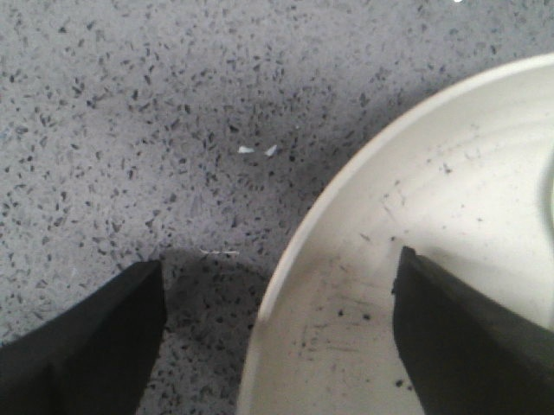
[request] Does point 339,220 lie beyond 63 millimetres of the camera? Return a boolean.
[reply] true
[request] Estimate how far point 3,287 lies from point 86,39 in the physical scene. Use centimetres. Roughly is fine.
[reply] roughly 8 centimetres
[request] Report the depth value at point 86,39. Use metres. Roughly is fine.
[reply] roughly 0.14 metres
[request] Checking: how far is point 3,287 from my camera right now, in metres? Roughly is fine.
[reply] roughly 0.13 metres
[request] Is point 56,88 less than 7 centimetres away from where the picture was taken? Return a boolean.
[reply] false
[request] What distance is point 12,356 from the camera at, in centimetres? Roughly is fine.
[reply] roughly 7 centimetres
